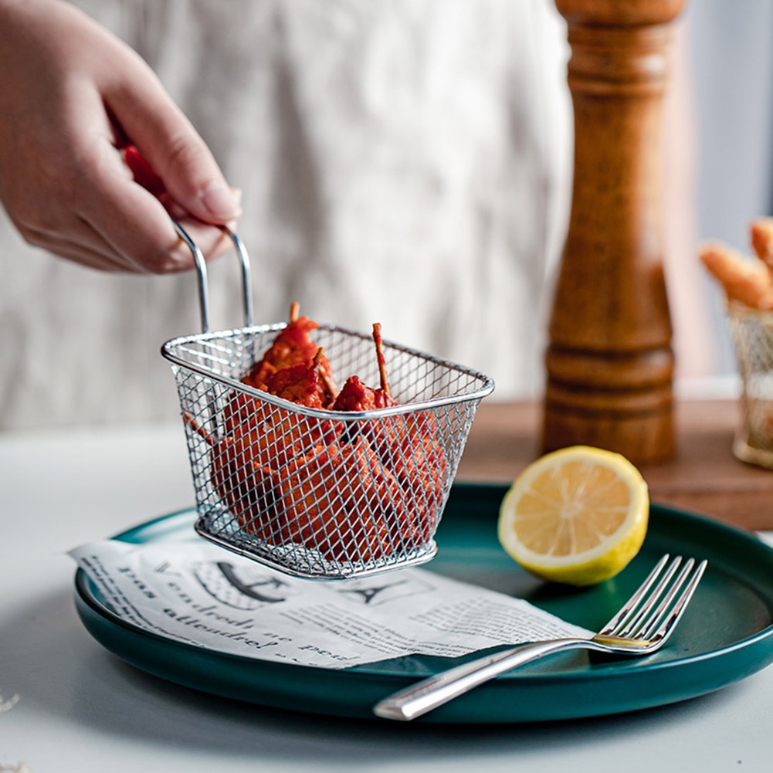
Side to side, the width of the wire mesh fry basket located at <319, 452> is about eleven centimetres.
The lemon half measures six centimetres across.
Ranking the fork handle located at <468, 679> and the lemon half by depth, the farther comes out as the lemon half.
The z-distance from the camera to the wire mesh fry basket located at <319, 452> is sixty-five centimetres.
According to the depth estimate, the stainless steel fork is sixty-four centimetres from the camera.
